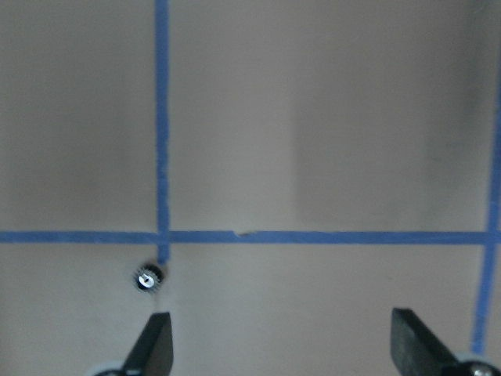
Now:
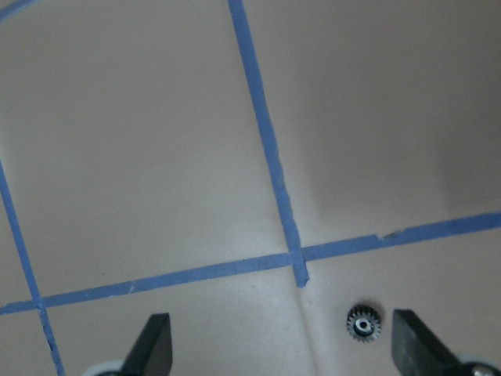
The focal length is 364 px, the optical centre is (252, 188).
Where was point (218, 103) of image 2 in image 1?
[122, 84]
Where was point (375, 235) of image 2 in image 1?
[232, 231]
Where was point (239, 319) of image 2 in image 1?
[97, 285]
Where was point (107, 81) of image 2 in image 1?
[13, 27]
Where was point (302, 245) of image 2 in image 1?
[170, 229]
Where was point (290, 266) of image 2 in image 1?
[155, 245]
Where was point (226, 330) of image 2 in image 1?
[83, 293]
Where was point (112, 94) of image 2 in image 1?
[15, 42]
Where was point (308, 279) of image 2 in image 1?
[167, 258]
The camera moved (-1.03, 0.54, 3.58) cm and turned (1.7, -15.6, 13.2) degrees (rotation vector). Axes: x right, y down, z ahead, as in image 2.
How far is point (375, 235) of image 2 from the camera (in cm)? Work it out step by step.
Same point in image 1: (232, 231)
Lens distortion: small
Corrected for the turn = (232, 231) rotated by (-1.7, 15.6, -13.2) degrees = (344, 235)
Disparity in x = 344 - 375 = -31 px
Pixels from centre = 344 - 252 = 92 px
Depth = (focal length · move right - pixels from centre · move ahead) / disparity = (364 · (-1.03) - 92 · 3.58) / (-31) = (-374.92 - 329.36) / (-31) = -704.28 / (-31) = 22.7 cm
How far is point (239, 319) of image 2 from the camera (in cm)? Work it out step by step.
Same point in image 1: (97, 285)
Lens distortion: small
Corrected for the turn = (97, 285) rotated by (-1.7, 15.6, -13.2) degrees = (228, 310)
Disparity in x = 228 - 239 = -11 px
Pixels from centre = 228 - 252 = -24 px
Depth = (focal length · move right - pixels from centre · move ahead) / disparity = (364 · (-1.03) - (-24) · 3.58) / (-11) = (-374.92 - (-85.92)) / (-11) = -289 / (-11) = 26.3 cm
